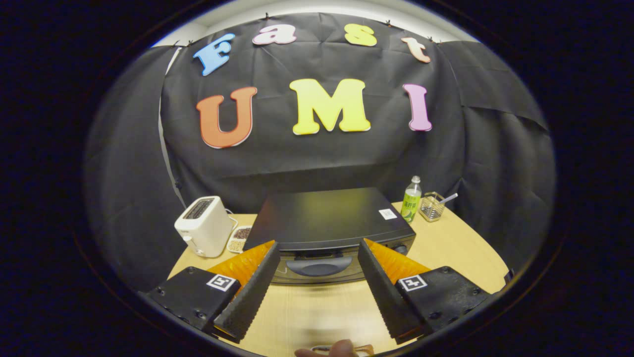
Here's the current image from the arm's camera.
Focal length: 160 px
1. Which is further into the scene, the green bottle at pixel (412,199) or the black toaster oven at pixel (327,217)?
the green bottle
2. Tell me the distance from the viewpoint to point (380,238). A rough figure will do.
around 25 cm
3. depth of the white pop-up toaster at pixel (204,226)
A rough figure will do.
around 34 cm
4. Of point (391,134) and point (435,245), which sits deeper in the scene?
point (391,134)
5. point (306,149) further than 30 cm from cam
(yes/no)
yes
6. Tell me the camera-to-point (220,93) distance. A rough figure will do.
around 50 cm
